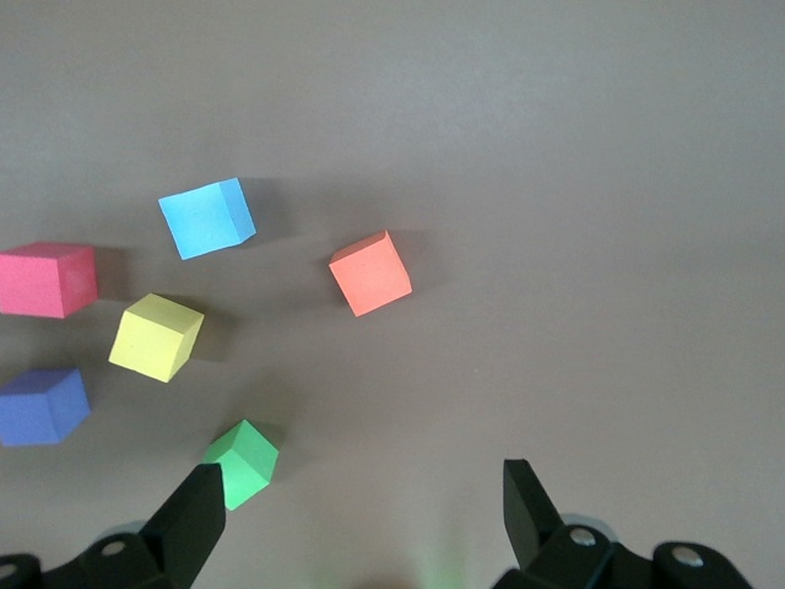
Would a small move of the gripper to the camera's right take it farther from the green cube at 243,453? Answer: Yes
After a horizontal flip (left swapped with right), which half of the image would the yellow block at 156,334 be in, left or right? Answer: Right
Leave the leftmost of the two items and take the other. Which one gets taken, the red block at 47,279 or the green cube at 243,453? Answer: The green cube
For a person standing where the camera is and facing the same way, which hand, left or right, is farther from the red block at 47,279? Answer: Right
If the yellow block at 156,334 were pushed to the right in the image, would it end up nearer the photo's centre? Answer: Yes
